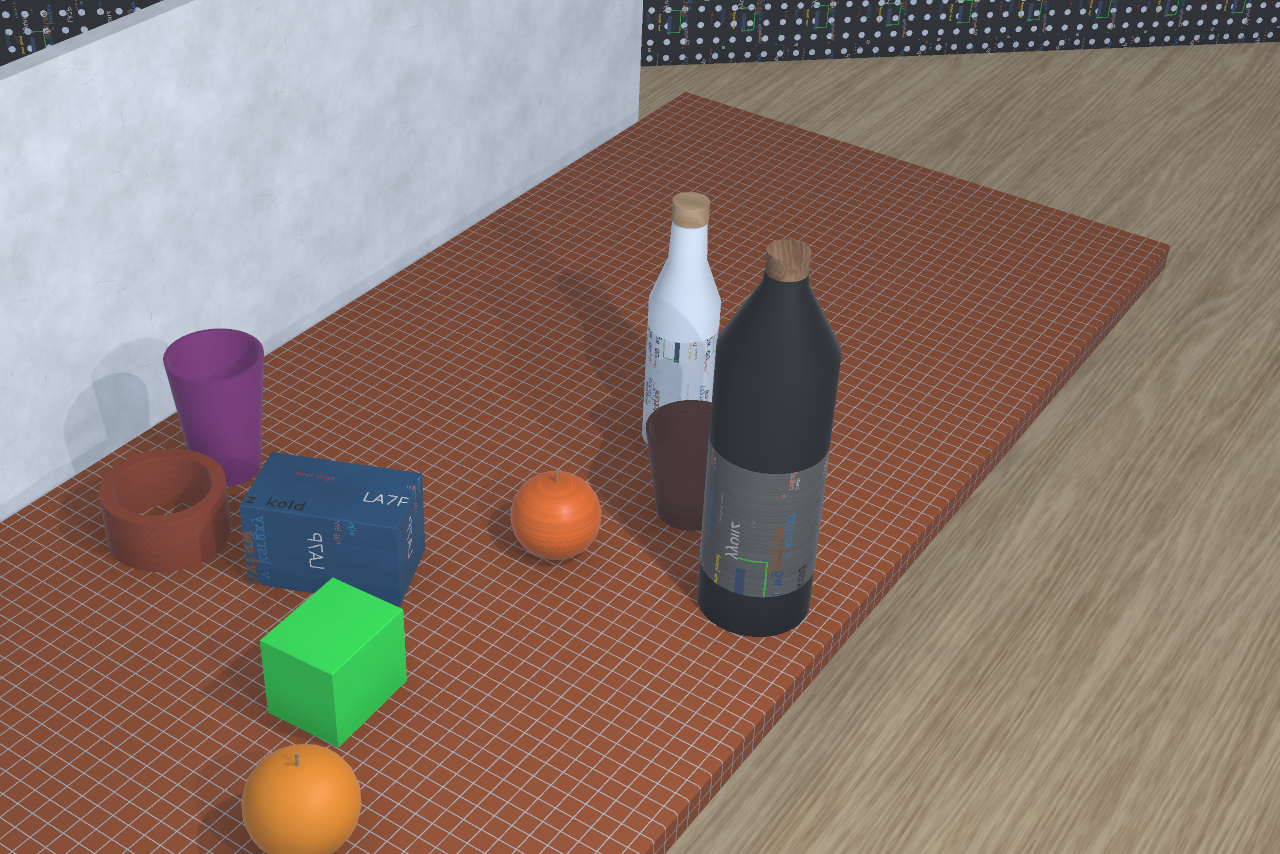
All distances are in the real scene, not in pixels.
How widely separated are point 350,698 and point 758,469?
1.067ft

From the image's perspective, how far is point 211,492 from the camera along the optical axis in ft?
4.47

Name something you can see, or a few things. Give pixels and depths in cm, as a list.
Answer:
- block (334, 661): 118.4 cm

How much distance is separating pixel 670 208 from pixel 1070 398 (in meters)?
1.08

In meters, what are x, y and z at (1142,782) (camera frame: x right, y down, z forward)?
(0.594, 0.420, 2.067)

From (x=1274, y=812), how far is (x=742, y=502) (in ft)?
3.61

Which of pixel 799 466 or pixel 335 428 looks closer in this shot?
pixel 799 466

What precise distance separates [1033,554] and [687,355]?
110.5cm

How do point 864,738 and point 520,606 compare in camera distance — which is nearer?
point 520,606

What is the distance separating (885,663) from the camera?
2.21 meters

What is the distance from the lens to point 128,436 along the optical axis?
5.245 feet

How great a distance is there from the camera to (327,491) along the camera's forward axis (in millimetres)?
1322

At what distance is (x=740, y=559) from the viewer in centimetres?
128.4

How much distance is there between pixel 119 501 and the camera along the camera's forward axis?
1.38 meters

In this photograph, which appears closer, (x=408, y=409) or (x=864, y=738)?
(x=408, y=409)

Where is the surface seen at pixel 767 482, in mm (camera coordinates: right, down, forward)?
(90, 39, 1238)

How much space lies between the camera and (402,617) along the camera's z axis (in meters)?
1.23

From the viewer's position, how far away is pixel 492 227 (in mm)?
1817
